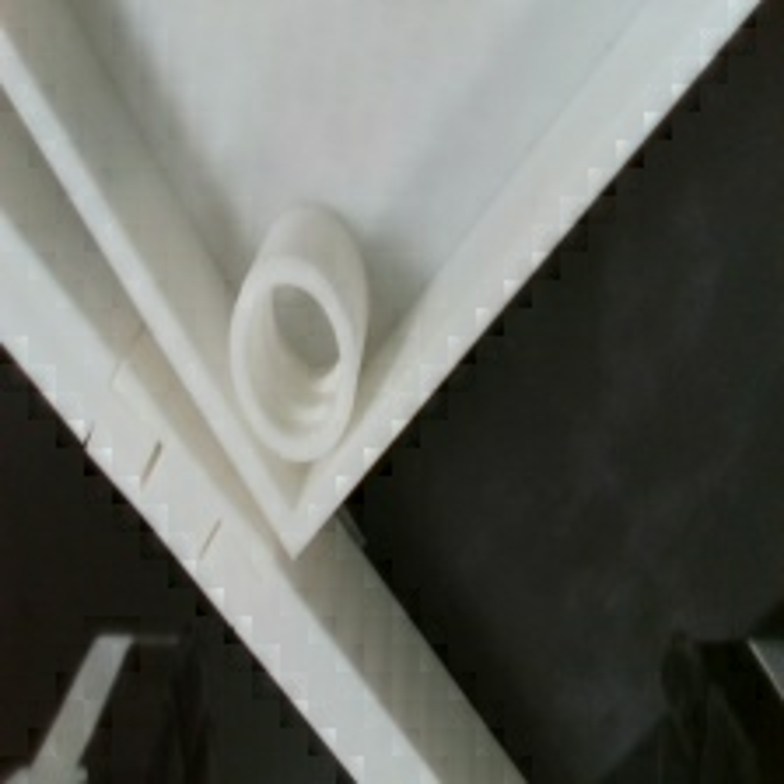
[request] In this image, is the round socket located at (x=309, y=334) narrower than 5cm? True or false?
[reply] true
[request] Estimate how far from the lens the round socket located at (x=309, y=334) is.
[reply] Around 16.2cm.
